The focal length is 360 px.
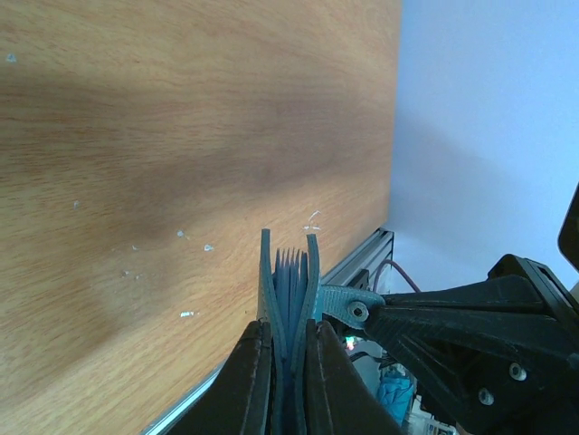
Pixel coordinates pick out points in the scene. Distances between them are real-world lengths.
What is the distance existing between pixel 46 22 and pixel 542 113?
71.7 centimetres

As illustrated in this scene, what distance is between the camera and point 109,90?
16.8 cm

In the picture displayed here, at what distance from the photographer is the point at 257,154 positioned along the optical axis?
284mm

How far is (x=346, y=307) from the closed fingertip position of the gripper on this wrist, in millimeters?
72

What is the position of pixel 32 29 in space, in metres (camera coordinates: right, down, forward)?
(-0.099, -0.072, 0.137)

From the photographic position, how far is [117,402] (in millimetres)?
192

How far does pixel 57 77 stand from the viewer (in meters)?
0.147

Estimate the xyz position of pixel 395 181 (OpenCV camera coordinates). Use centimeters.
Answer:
(23.0, -7.0, 74.4)

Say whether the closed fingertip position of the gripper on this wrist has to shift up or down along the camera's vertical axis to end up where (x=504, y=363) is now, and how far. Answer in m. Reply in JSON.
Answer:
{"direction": "down", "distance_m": 0.031}

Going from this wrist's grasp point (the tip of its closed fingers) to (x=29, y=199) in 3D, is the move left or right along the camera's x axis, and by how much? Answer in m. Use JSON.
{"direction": "left", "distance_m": 0.105}

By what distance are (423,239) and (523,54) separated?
376mm

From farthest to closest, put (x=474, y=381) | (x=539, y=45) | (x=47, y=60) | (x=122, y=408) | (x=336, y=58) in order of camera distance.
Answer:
(x=539, y=45)
(x=336, y=58)
(x=122, y=408)
(x=474, y=381)
(x=47, y=60)

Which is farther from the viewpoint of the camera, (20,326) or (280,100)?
(280,100)

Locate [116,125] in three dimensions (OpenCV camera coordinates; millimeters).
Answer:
(-84, -44, 173)

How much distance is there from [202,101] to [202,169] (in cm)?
4.2

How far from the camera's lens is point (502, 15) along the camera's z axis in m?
0.602

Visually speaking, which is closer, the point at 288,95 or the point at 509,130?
the point at 288,95

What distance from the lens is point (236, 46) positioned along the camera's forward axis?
246mm

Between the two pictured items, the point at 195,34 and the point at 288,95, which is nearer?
the point at 195,34

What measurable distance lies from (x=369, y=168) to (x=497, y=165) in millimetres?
273

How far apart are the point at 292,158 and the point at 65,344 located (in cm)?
23.4

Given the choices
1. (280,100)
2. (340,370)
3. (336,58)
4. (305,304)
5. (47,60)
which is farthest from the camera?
(336,58)

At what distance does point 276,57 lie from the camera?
292mm

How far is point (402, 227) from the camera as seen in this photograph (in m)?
0.764

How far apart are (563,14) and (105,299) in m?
0.755

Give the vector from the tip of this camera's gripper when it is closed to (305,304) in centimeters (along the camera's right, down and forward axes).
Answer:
(0.5, -0.8, 0.8)

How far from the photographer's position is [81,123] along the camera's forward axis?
158 mm
